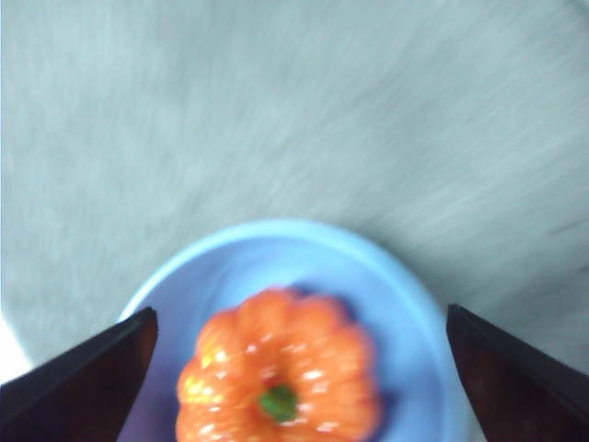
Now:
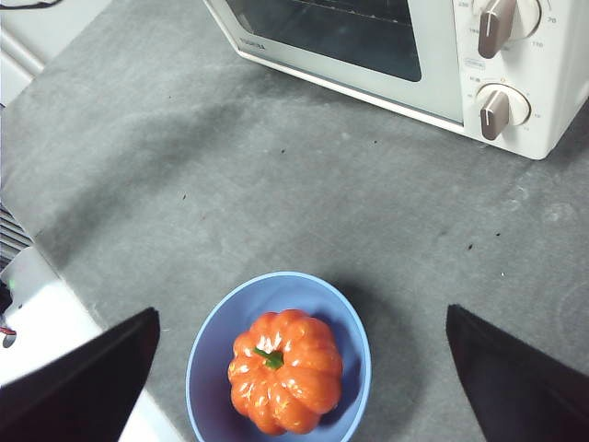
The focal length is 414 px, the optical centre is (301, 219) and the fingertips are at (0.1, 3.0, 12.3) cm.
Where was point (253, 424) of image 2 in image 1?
out of view
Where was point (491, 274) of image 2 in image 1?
out of view
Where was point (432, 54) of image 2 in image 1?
out of view
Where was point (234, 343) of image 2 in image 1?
[197, 340]
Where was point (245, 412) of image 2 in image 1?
out of view
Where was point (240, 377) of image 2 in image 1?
[206, 411]
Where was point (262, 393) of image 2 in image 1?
out of view
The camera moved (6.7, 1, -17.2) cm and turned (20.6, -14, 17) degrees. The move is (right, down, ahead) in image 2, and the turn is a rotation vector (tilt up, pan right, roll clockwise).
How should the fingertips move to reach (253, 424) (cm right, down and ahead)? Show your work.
Same point in image 1: out of view, so can't triangulate
Depth by eye ≈ 31.0 cm
Right of the camera = (x - centre x) * depth / focal length = (253 - 301) * 31.0 / 414 = -3.6 cm
Down from the camera = (y - centre y) * depth / focal length = (424 - 219) * 31.0 / 414 = 15.4 cm
From the fingertips = (right, down, depth) - fingertips = (-3.6, 15.4, 31.0) - (0.1, 3.0, 12.3) = (-3.7, 12.4, 18.7) cm
Between the fingers? no
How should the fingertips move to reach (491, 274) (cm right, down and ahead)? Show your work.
Same point in image 1: out of view, so can't triangulate
Depth by eye ≈ 30.7 cm
Right of the camera = (x - centre x) * depth / focal length = (491 - 301) * 30.7 / 414 = 14.1 cm
Down from the camera = (y - centre y) * depth / focal length = (274 - 219) * 30.7 / 414 = 4.1 cm
From the fingertips = (right, down, depth) - fingertips = (14.1, 4.1, 30.7) - (0.1, 3.0, 12.3) = (14.0, 1.1, 18.4) cm
Between the fingers? no
